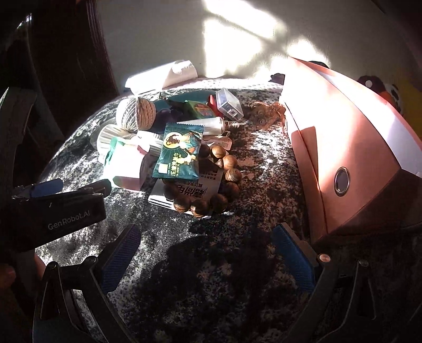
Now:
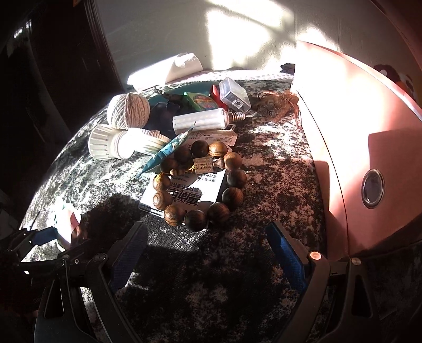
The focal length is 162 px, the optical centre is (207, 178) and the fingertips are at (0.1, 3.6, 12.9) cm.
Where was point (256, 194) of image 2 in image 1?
[249, 188]
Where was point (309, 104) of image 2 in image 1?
[294, 114]
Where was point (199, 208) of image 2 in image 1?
[203, 200]
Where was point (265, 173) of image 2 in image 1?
[256, 172]
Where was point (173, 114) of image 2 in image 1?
[176, 120]
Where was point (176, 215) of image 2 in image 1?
[184, 206]
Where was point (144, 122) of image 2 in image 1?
[150, 125]
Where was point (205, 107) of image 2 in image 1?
[203, 114]
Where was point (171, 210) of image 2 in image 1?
[179, 202]
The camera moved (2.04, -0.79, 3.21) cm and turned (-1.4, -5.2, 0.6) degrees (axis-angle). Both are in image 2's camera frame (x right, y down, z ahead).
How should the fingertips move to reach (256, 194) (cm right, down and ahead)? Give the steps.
In image 1: (249, 188)
Lens distortion: small
With the camera's turn undone = (249, 188) rotated by (1.4, 5.2, -0.6) degrees = (265, 184)
Disparity in y = 184 - 194 = -10 px
Pixels from centre = 184 - 178 = 6 px
Depth = (focal length * move down - pixels from centre * move ahead) / disparity = (162 * (-0.79) - 6 * 3.21) / (-10) = (-127.98 - 19.26) / (-10) = -147.24 / (-10) = 14.7 cm
Right of the camera ~ 4.6 cm
Down from the camera ~ 1.5 cm
From the fingertips = (right, down, depth) - fingertips = (4.6, 1.5, 14.7) - (0.1, 3.6, 12.9) = (4.5, -2.1, 1.8) cm
Would closing now pinch that exact spot? no
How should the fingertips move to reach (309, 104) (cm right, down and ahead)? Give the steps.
In image 1: (294, 114)
Lens distortion: too large to triangulate
Depth ~ 17.8 cm
Right of the camera ~ 14.5 cm
Down from the camera ~ -10.5 cm
From the fingertips = (right, down, depth) - fingertips = (14.5, -10.5, 17.8) - (0.1, 3.6, 12.9) = (14.4, -14.1, 4.9) cm
Would closing now pinch that exact spot? no
